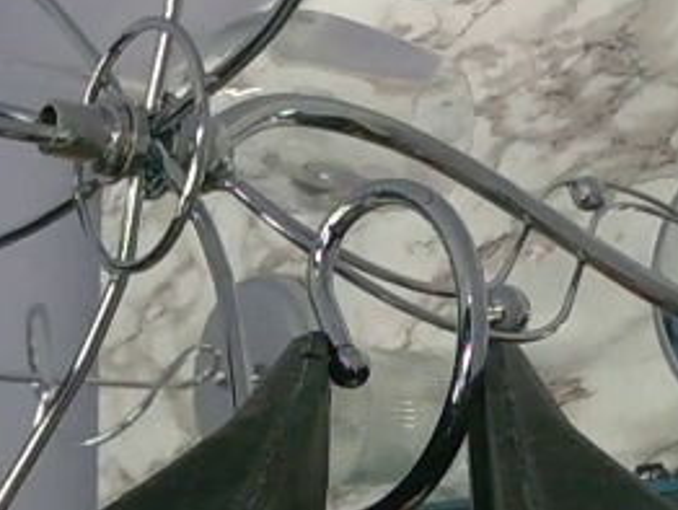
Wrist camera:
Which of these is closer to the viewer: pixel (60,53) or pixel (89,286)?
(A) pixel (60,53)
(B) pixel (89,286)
(A)
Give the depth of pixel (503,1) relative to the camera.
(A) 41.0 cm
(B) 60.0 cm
(B)
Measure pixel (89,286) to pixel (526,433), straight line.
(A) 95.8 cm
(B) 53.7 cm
(A)
